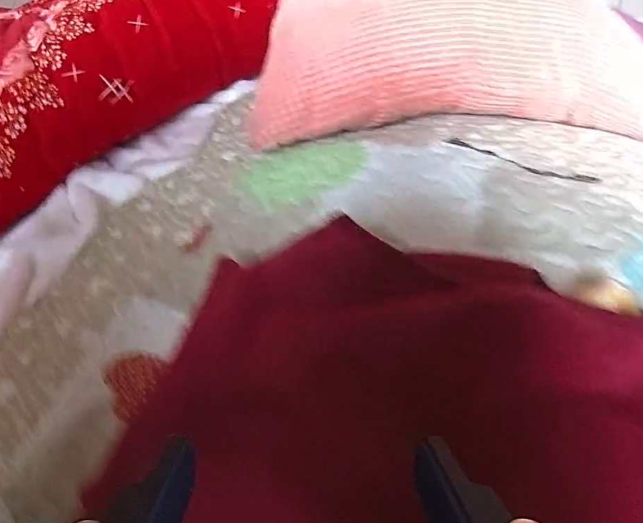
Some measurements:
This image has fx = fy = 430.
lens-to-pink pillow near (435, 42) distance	11.4 inches.
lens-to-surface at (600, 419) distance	5.2 inches.
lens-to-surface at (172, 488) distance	3.3 inches.
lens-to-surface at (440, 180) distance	11.1 inches.
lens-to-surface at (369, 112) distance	12.8 inches.
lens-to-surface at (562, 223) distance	9.5 inches.
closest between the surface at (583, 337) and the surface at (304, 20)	The surface at (583, 337).
